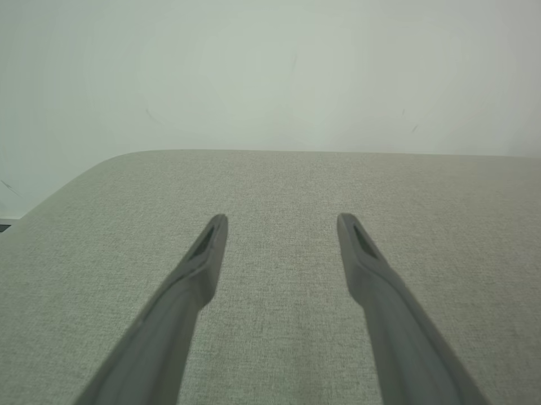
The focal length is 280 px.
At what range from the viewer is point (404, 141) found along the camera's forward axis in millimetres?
622

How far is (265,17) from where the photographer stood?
0.53 metres

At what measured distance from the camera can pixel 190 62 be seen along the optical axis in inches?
22.56

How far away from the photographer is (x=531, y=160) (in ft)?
1.37

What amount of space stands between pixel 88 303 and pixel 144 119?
52.2 centimetres

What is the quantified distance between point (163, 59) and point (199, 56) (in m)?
0.08

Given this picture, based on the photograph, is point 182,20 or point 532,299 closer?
point 532,299

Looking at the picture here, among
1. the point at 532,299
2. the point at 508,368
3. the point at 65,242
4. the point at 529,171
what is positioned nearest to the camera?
the point at 508,368

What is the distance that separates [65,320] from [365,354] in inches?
8.65

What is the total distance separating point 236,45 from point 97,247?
46.7 centimetres

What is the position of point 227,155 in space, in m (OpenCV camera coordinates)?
(-0.069, -0.077, 0.457)

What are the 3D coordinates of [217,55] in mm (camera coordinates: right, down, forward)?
(-107, -298, 565)

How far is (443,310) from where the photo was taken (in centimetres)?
19.4

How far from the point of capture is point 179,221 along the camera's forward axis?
29.3cm

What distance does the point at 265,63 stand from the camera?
0.56 metres

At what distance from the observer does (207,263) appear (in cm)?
8.3

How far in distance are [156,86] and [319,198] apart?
0.48 metres

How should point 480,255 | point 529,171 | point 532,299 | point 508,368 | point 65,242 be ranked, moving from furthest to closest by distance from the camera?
point 529,171 > point 65,242 > point 480,255 > point 532,299 > point 508,368

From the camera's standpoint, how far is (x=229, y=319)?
0.648ft

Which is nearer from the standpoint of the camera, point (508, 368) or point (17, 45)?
point (508, 368)

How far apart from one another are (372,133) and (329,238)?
0.44m

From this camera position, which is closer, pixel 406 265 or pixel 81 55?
pixel 406 265

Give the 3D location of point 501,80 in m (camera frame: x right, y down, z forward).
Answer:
(0.480, -0.255, 0.544)
